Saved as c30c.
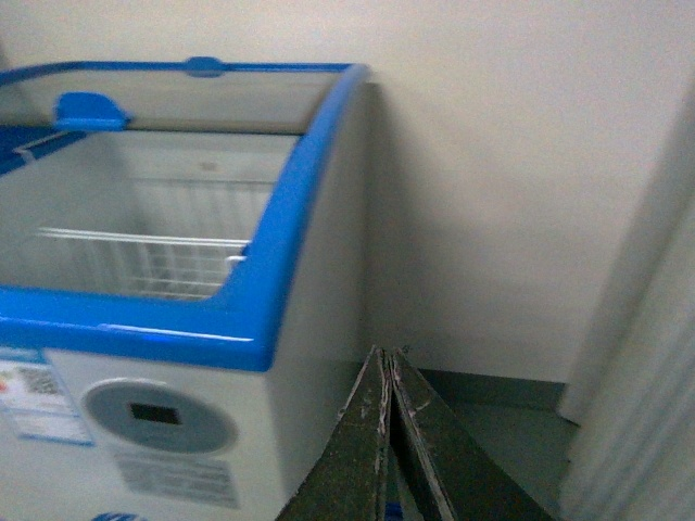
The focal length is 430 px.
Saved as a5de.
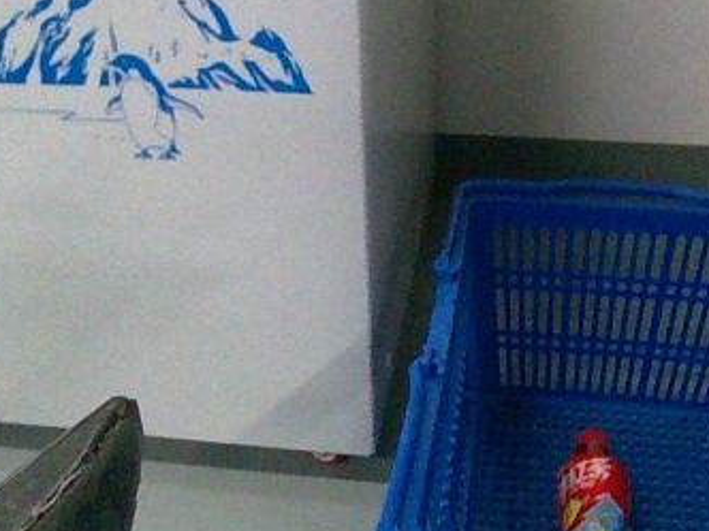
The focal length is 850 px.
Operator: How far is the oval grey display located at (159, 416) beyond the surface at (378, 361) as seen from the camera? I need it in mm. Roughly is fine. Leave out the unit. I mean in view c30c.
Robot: 201
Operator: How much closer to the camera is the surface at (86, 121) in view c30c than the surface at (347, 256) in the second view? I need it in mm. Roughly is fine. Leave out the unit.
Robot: 192
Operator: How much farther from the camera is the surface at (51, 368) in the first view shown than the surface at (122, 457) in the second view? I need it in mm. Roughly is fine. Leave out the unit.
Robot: 186
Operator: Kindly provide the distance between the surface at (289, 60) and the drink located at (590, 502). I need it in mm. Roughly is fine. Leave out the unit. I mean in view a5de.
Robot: 432
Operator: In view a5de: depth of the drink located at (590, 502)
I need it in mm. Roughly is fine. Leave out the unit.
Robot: 701
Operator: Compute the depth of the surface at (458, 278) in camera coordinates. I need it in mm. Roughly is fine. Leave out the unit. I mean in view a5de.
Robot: 694
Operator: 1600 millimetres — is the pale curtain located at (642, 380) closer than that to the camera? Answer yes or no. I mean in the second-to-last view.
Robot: Yes
